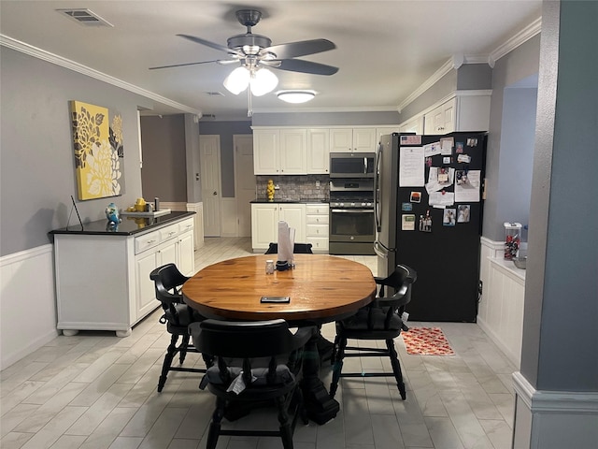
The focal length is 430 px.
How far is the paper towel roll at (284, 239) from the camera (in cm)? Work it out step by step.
Opposite edges: (286, 221), (285, 261)
True size ≈ 27.5 cm
Size in pixels = sqrt((286 - 285)^2 + (261 - 221)^2) = 40 px
Distance from the camera = focal length * true size / size in pixels = 430 * 27.5 / 40 = 295.6 cm
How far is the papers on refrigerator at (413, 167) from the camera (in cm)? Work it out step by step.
Opposite edges: (411, 146), (411, 187)
True size ≈ 35.9 cm
Size in pixels = 187 - 146 = 41 px
Distance from the camera = focal length * true size / size in pixels = 430 * 35.9 / 41 = 376.5 cm
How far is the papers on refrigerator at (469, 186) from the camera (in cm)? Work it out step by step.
Opposite edges: (468, 170), (468, 202)
True size ≈ 27.9 cm
Size in pixels = 202 - 170 = 32 px
Distance from the camera = focal length * true size / size in pixels = 430 * 27.9 / 32 = 374.9 cm
